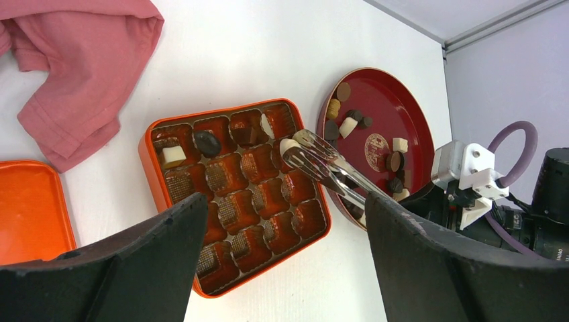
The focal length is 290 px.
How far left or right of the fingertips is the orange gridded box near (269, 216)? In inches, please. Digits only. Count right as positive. -0.8
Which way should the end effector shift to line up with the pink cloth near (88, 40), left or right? left
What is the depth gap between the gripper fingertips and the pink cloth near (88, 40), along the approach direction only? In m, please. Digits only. 0.166
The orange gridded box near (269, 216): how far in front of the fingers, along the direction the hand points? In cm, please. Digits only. 9.1
